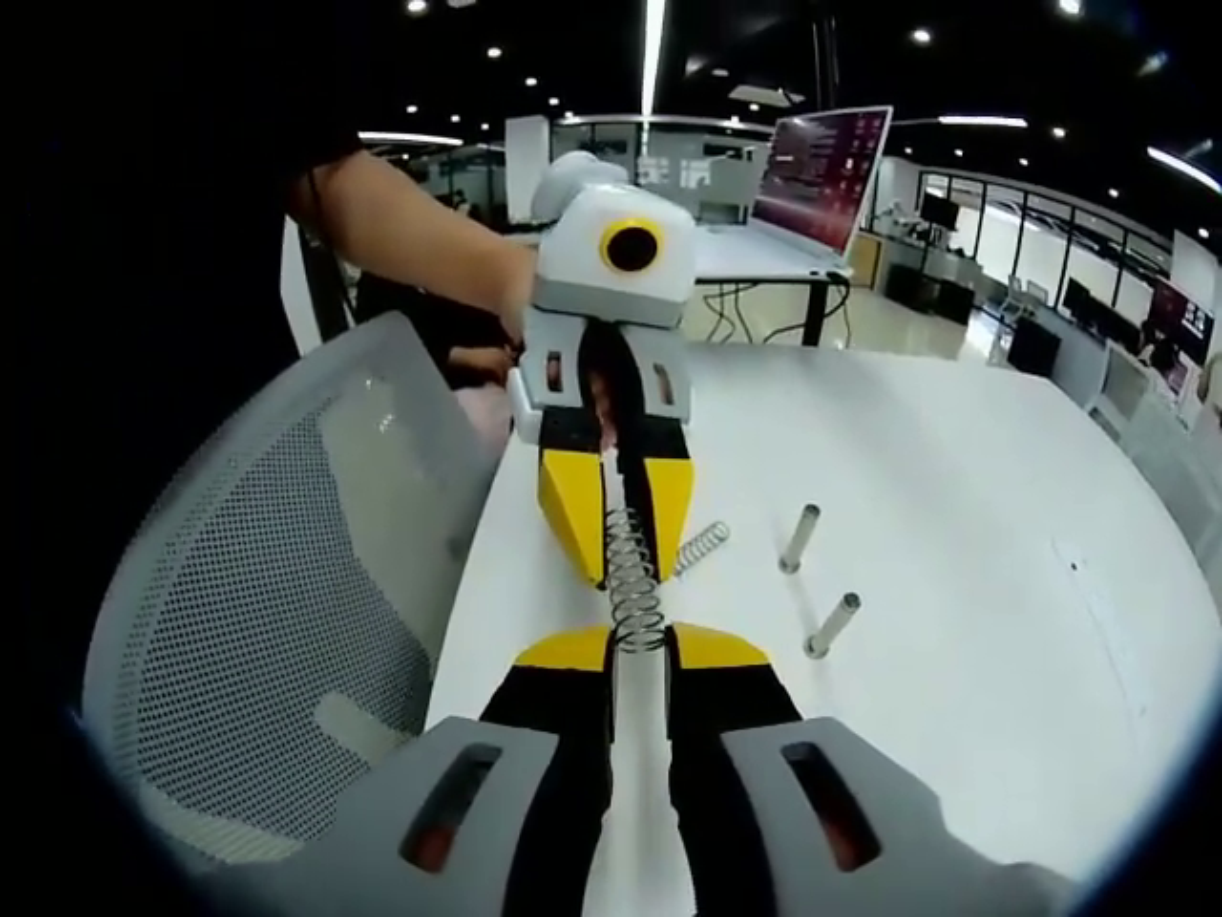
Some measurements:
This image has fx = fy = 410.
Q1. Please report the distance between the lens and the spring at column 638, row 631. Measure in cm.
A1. 12.2

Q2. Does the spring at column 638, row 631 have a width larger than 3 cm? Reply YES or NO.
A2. NO

